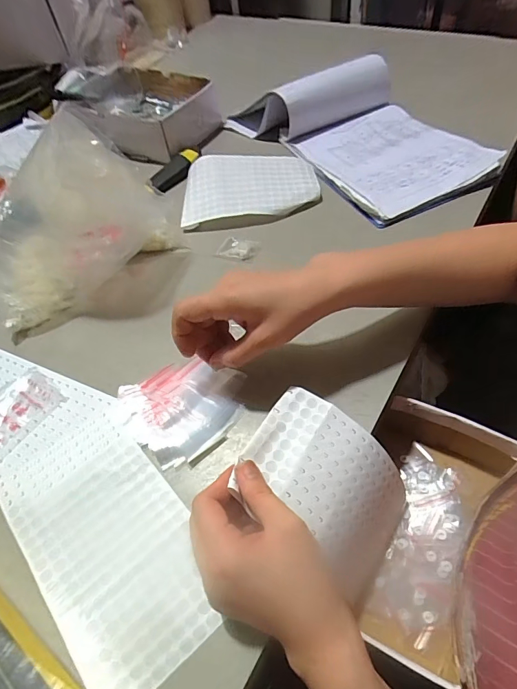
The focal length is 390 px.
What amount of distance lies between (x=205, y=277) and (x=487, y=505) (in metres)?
0.411

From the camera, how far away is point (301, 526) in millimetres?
248

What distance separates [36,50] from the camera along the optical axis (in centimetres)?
78.4

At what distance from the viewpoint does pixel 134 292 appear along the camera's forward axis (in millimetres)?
514

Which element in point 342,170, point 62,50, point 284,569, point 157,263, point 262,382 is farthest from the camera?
point 62,50

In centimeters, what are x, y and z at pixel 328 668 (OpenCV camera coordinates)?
(4.5, 20.7, 22.1)

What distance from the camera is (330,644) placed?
22.4cm

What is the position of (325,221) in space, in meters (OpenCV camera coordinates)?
(0.095, -0.166, 0.565)

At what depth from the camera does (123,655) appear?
0.852 ft

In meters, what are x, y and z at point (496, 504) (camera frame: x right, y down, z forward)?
(0.209, 0.142, 0.316)

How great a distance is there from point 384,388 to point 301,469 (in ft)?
0.418

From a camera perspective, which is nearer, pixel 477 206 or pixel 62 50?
pixel 477 206

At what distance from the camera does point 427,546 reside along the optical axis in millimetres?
362

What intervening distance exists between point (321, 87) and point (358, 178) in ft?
0.617

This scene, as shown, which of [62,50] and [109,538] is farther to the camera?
[62,50]

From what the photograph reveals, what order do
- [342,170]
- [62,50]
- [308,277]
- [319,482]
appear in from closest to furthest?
[319,482] → [308,277] → [342,170] → [62,50]

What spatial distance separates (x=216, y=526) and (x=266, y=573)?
4.4 centimetres

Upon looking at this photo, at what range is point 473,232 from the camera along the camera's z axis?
380 mm

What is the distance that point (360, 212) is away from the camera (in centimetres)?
55.9

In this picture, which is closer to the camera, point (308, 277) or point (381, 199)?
point (308, 277)

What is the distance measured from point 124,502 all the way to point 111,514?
14mm

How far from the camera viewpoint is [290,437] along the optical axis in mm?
330

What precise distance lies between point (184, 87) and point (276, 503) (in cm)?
77.8
